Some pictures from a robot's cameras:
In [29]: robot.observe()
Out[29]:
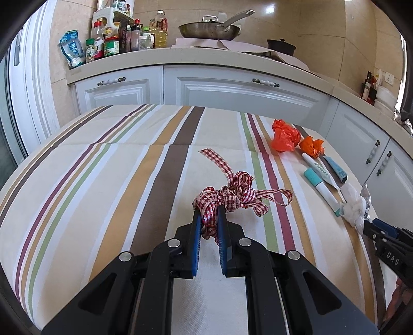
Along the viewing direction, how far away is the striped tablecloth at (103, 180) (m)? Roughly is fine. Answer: 0.18
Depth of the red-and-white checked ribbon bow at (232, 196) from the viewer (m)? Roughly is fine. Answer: 0.13
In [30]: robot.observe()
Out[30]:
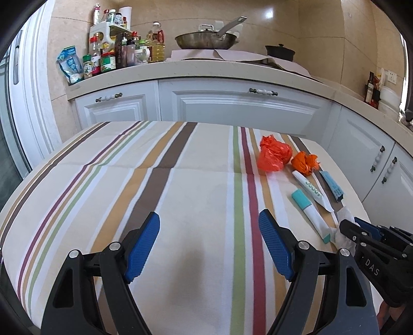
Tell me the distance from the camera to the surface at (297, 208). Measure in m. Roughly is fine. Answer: 0.19
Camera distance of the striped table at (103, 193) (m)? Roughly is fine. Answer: 0.20
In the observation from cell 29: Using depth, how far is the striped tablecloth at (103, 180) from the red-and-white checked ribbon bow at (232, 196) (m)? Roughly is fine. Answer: 0.16
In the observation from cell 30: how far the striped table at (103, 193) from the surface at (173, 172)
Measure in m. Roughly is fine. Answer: 0.12
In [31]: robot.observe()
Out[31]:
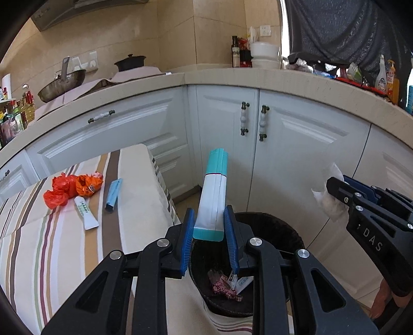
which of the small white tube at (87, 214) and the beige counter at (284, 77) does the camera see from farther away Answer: beige counter
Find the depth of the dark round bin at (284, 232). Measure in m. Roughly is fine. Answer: 0.36
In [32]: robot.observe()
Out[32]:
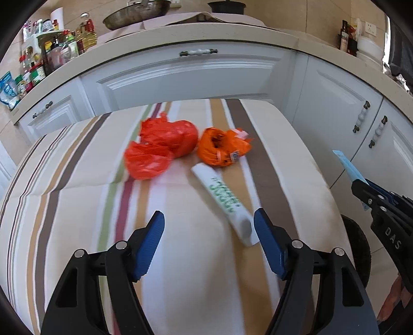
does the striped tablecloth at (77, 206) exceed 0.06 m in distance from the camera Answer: Yes.
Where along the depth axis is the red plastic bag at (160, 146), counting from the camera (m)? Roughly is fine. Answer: 0.15
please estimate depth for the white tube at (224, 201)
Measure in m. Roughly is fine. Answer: 0.13
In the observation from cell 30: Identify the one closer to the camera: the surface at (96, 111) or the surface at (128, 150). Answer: surface at (128, 150)
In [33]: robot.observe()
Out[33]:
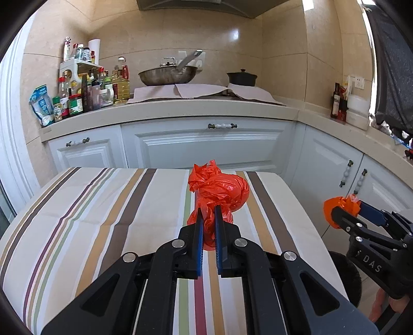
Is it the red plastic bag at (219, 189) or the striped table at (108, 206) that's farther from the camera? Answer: striped table
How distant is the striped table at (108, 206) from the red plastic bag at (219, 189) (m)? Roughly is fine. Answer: 0.28
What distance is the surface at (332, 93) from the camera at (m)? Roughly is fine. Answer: 0.72
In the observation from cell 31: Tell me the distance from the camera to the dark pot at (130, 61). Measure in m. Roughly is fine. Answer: 0.63
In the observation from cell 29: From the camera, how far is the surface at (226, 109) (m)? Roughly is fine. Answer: 0.60
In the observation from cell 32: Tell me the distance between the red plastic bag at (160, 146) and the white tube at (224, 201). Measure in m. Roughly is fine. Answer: 0.08
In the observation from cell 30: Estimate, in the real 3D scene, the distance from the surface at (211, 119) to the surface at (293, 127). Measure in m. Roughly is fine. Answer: 0.39
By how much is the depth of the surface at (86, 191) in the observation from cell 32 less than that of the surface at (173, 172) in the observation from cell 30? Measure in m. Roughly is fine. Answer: 0.09
